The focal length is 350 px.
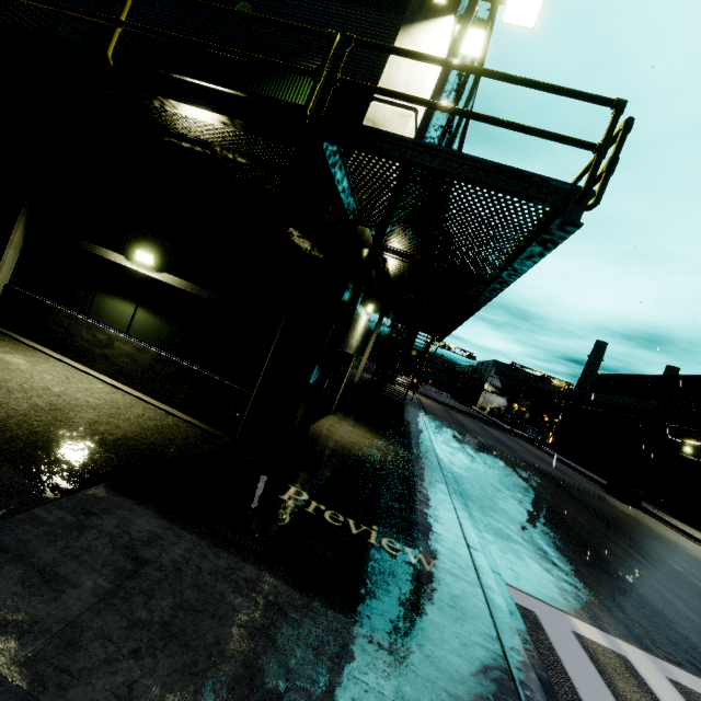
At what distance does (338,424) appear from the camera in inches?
473

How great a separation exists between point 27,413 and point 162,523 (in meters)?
3.40

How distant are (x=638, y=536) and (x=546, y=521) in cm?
717

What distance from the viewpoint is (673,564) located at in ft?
40.4

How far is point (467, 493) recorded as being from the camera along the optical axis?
10.9 meters

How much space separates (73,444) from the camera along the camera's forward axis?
17.0 feet

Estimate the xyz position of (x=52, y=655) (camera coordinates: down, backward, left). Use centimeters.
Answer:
(199, -229, 195)

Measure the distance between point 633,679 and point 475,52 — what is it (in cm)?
1161

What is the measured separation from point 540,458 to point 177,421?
107 feet

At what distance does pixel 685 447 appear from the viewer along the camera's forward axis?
88.7 feet

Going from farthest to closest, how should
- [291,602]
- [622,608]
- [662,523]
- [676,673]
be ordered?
[662,523] > [622,608] > [676,673] > [291,602]

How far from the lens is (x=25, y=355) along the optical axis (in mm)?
7480

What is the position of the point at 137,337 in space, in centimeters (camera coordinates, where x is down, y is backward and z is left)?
(-29, -802, 487)

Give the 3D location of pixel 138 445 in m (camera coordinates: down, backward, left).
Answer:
(1.54, -5.71, 3.45)

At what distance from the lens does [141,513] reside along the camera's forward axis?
3.92 metres

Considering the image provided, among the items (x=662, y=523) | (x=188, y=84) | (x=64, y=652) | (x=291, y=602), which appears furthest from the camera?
(x=662, y=523)

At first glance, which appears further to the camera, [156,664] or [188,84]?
[188,84]

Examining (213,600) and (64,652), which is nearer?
(64,652)

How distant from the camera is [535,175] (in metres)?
3.74

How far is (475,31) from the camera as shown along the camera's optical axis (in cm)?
728

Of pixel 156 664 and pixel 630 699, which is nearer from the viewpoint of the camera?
pixel 156 664

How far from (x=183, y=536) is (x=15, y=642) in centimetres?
159

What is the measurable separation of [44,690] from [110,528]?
1563 mm
